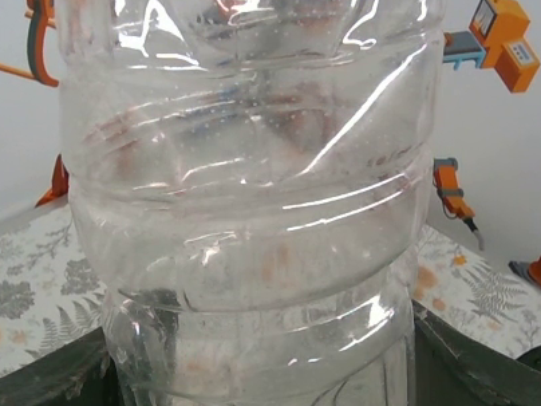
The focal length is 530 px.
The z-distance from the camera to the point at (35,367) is 9.1 centimetres.
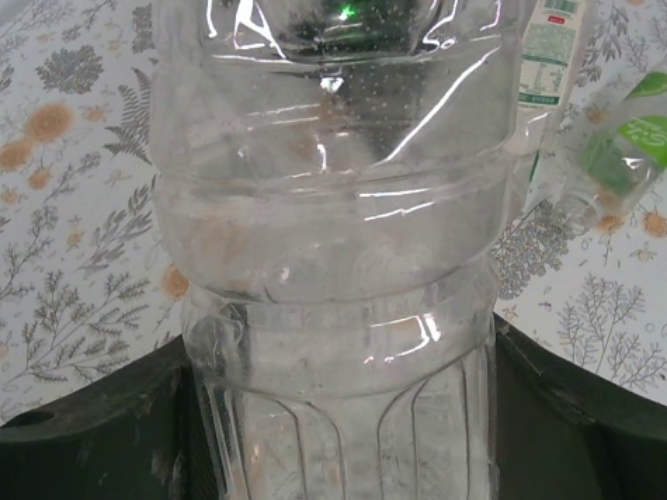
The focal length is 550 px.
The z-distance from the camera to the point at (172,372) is 9.8 centimetres.
